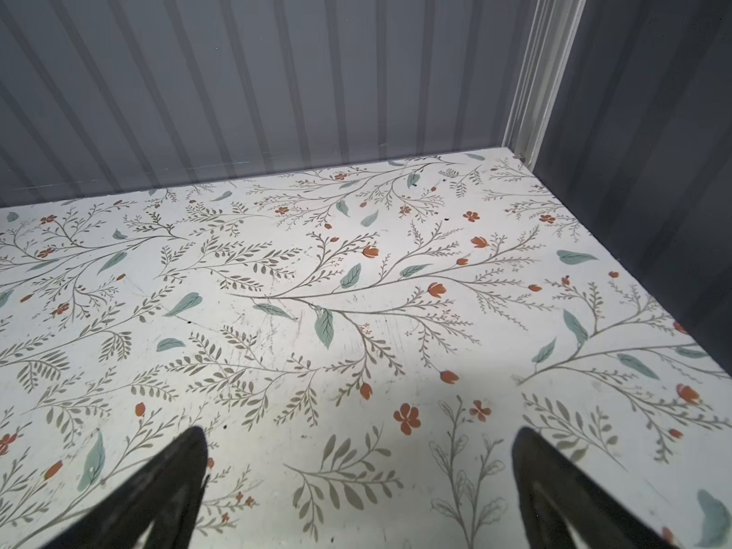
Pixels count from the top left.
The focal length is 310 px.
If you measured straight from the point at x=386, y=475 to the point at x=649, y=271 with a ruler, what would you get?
Around 30.1 cm, point to point.
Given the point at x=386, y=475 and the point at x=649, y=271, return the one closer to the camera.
Going with the point at x=386, y=475.
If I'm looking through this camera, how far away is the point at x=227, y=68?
Looks like 36.8 cm.
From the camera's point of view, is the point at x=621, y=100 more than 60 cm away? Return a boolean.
False
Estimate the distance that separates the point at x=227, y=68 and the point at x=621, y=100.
roughly 43.4 cm
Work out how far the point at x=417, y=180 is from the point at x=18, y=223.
Looks like 50.2 cm.
